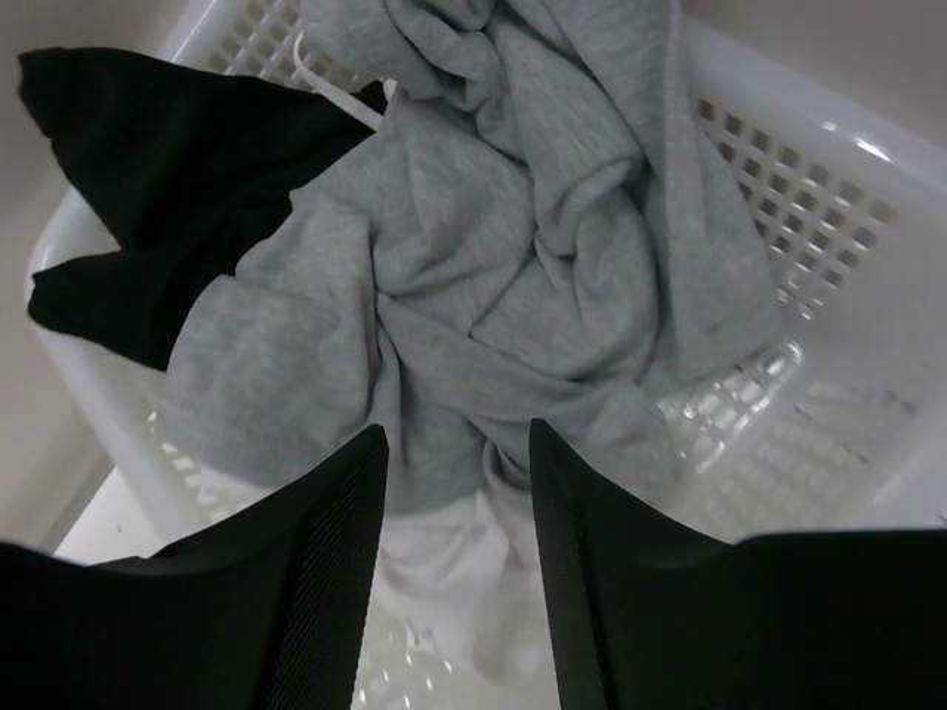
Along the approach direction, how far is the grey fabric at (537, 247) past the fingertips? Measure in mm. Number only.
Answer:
110
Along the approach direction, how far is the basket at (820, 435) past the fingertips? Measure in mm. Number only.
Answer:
51
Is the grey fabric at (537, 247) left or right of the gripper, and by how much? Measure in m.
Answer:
0.031 right
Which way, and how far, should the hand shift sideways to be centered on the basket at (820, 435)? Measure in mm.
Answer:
152 right
